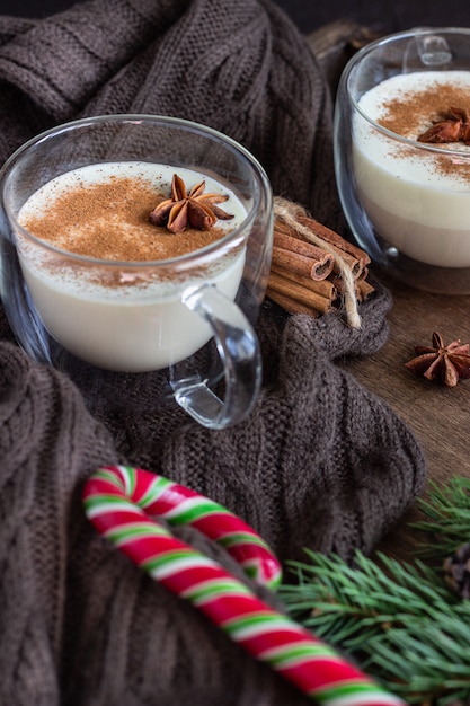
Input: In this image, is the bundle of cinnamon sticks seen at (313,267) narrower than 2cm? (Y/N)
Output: N
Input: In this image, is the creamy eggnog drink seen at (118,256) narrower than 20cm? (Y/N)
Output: Y
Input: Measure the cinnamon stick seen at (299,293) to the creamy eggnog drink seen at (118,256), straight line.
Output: approximately 8.3cm
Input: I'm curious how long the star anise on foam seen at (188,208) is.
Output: approximately 2.6cm
